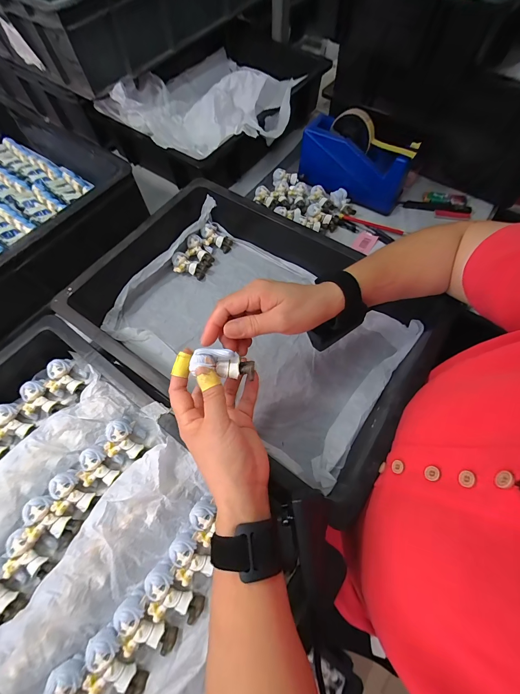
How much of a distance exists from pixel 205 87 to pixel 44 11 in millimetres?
321

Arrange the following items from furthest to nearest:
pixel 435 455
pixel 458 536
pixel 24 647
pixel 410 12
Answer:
1. pixel 410 12
2. pixel 24 647
3. pixel 435 455
4. pixel 458 536

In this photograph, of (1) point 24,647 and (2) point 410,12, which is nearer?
(1) point 24,647

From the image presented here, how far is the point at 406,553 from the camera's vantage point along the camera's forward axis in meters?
0.21

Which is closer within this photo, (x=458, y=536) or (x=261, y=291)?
(x=458, y=536)

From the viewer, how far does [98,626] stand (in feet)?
0.92

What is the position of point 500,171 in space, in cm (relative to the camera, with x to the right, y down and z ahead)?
(46.0, -33.6, 54.7)

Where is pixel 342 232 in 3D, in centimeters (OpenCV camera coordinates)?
(15.0, -20.9, 52.4)

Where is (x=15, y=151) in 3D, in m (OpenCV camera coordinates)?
(-0.487, -0.389, 0.570)

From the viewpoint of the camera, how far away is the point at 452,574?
0.604 ft

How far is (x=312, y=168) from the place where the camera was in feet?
1.73

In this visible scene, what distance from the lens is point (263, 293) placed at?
27.2cm

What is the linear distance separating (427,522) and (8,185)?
80.0cm

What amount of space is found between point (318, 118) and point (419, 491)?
57.3cm

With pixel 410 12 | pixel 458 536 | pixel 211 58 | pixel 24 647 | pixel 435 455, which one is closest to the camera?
pixel 458 536

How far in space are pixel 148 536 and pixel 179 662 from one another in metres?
0.11

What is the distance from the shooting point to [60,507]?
309 millimetres

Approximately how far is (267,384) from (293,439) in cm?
8.2

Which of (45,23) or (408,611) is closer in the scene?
(408,611)

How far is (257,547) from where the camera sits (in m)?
0.21

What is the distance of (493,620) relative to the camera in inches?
6.25

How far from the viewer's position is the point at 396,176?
46.3 centimetres

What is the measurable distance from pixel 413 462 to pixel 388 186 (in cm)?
44.7
